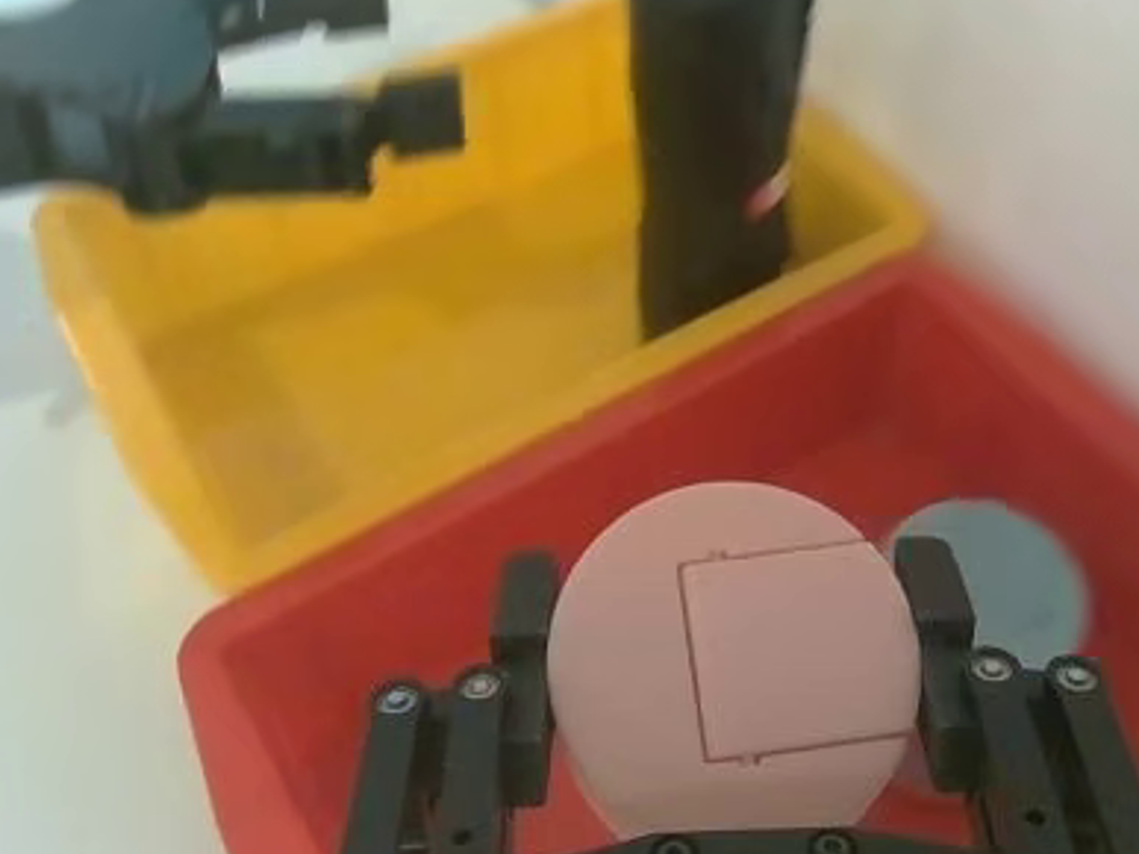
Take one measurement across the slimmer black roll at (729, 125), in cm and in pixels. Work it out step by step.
True size ≈ 4.2 cm
Edges: (636, 129), (789, 123)
Size in the image = sqrt((789 - 636)^2 + (129 - 123)^2) = 153 px
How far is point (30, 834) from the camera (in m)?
0.31
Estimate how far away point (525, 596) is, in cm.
16.2
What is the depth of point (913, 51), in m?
0.36
